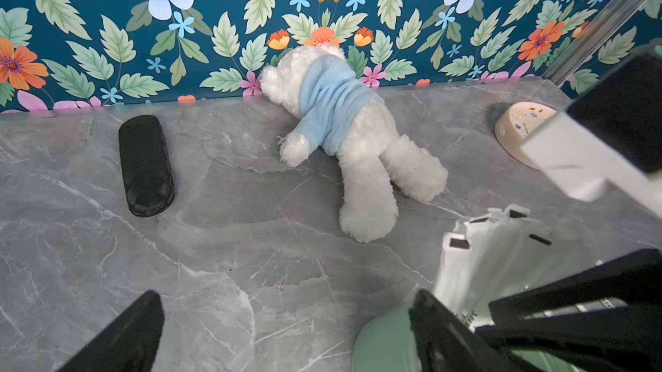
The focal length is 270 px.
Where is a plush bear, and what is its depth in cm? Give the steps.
Pixel: (346, 122)
Endpoints: (277, 64), (395, 200)
Apparent size = sqrt((395 - 277)^2 + (200 - 64)^2) = 180 px
Physical size: about 25.6 cm
Distance from the camera = focal length * physical size / apparent size = 270 * 25.6 / 180 = 38.4 cm
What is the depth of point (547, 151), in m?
0.107
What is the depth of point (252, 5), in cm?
41.6
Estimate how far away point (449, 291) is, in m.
0.165
